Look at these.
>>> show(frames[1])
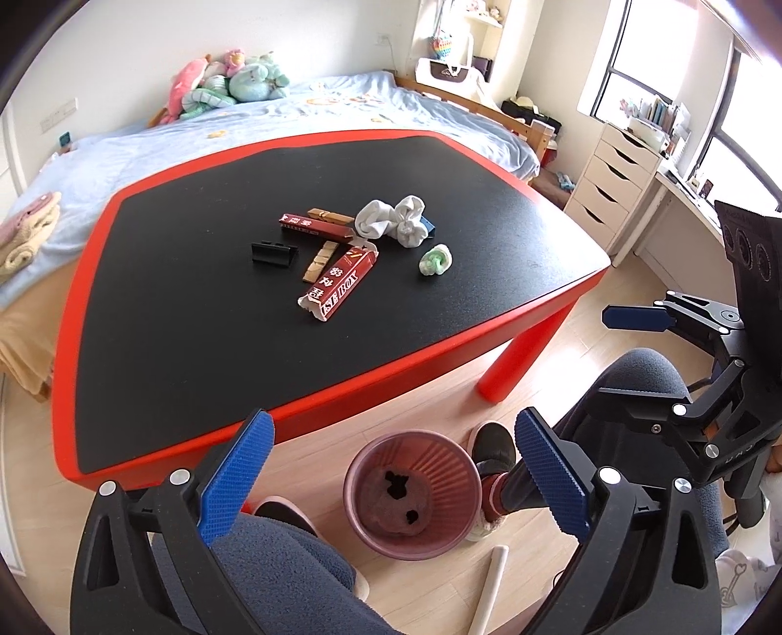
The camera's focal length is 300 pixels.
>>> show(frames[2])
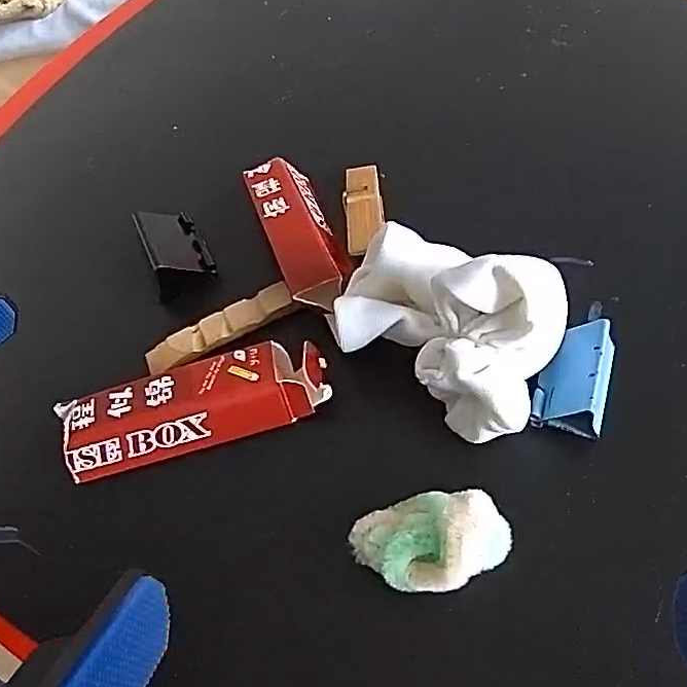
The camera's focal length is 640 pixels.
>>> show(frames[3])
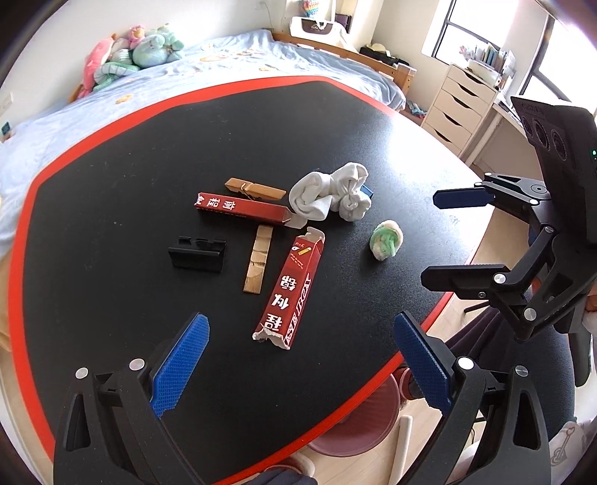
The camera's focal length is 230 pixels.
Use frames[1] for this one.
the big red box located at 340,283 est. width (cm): 2.7
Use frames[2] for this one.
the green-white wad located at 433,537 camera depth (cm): 14.6
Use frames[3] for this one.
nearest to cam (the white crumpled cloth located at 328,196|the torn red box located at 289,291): torn red box
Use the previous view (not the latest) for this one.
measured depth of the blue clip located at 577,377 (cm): 16.8
